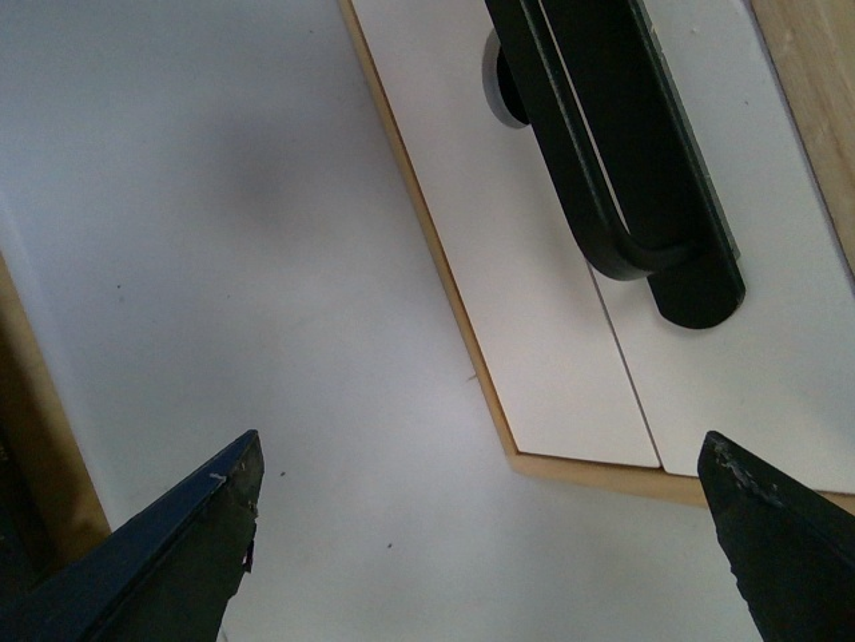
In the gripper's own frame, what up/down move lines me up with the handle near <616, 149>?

up 0.038 m

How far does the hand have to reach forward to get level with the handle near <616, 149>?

0.079 m

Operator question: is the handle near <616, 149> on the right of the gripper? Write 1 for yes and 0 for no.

1

